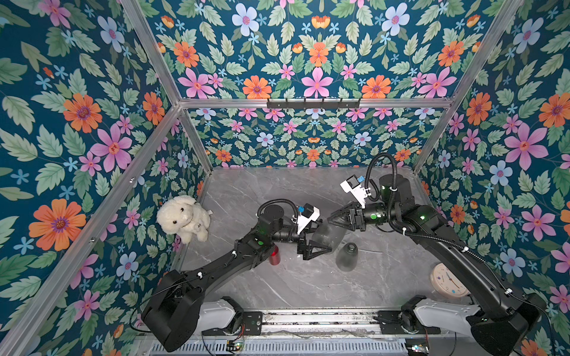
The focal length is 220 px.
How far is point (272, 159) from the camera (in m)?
1.213
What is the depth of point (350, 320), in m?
0.765
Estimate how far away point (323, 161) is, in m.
1.239
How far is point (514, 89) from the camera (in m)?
0.697
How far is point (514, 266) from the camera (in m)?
0.711
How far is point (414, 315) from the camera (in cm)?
64.3
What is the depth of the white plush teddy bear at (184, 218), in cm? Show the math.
Real size ≈ 22.4 cm
Edge pixels: (161, 203), (207, 234)
Size in the image = sqrt((207 - 161)^2 + (234 - 203)^2) = 55 px
Depth = focal length * real size / size in the image = 220 * 22.4 / 55 = 89.6 cm
